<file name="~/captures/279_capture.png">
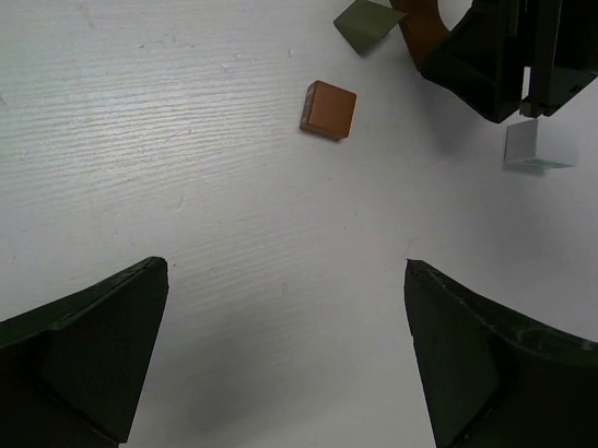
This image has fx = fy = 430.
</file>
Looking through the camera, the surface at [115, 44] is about 24.1 cm away.
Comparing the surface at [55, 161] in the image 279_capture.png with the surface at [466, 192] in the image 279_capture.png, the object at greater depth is the surface at [466, 192] in the image 279_capture.png.
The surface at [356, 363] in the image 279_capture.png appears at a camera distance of 29.8 cm.
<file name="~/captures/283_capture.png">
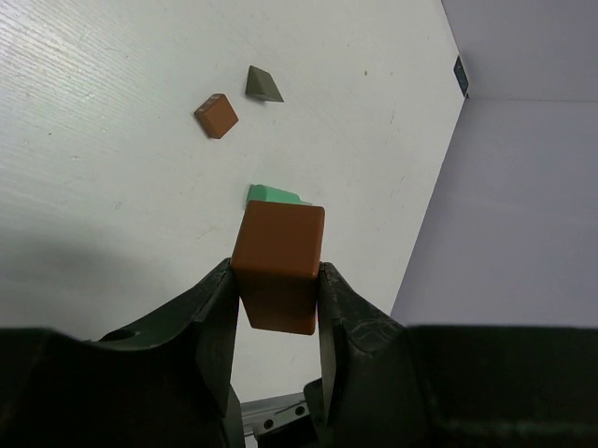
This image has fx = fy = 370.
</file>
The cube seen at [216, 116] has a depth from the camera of 33.0 cm.
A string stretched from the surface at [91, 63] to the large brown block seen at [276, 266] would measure 23.2 cm.
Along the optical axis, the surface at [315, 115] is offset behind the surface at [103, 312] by 14.1 cm.
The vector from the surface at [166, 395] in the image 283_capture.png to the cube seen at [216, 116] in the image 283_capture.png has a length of 30.0 cm.
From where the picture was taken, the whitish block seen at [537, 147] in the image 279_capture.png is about 31.3 cm away.
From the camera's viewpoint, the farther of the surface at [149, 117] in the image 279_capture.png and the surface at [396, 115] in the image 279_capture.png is the surface at [396, 115] in the image 279_capture.png.
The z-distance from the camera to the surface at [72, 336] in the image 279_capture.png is 8.9 cm.
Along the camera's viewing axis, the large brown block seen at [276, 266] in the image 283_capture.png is 12.4 cm out.
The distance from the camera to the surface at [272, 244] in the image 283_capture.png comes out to 12.9 cm.
